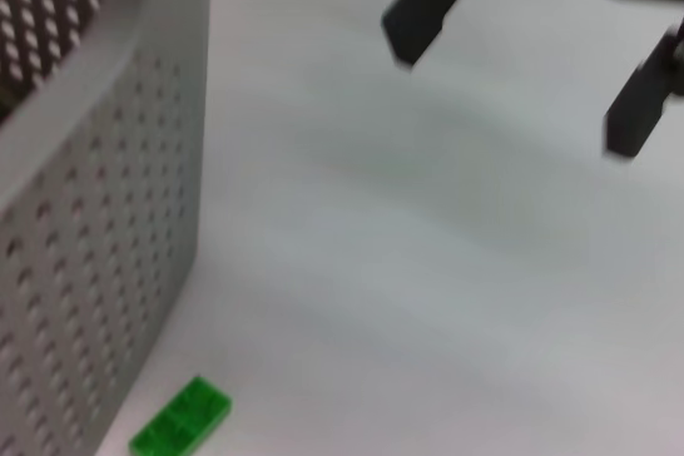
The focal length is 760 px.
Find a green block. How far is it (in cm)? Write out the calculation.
Location: (182, 429)
Endpoints: (161, 408), (198, 445)
Span in the image = √((198 - 161)² + (445 - 408)²) = 52 px
Actual span ≈ 1.8 cm
Distance = focal length × actual span / span in the image = 760 × 1.8 / 52 = 26.3 cm
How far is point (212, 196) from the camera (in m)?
0.325
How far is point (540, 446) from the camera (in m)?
0.280
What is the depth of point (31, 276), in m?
0.156
